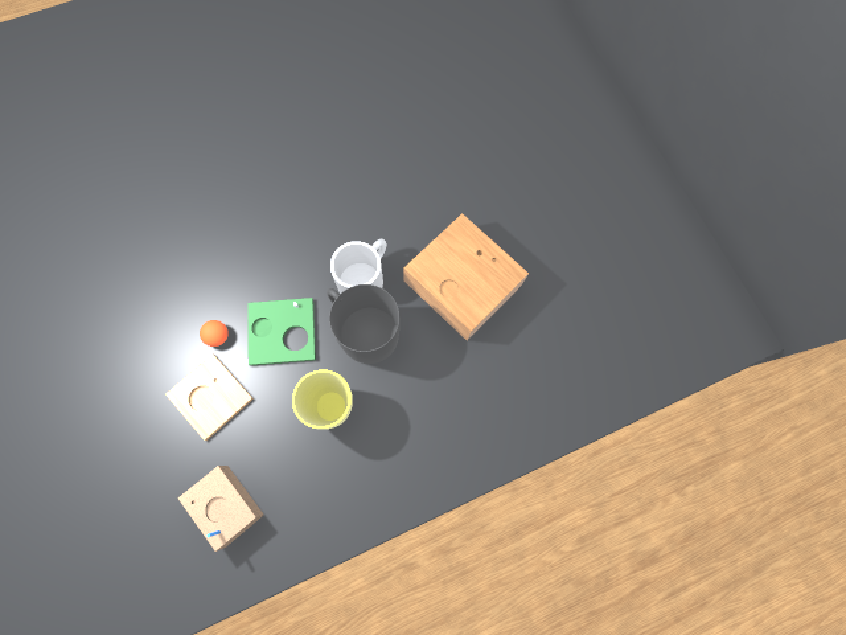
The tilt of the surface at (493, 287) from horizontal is 0°.
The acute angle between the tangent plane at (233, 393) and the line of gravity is 90°.
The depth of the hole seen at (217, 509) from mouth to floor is 0.6 cm.
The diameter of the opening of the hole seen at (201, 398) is 3.7 cm.
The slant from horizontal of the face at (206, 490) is 1°.
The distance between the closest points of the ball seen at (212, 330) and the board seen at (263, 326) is 2.9 cm.
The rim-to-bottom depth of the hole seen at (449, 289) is 0.4 cm.
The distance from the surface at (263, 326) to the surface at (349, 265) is 16.2 cm.
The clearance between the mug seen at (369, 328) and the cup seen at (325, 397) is 3.5 cm.
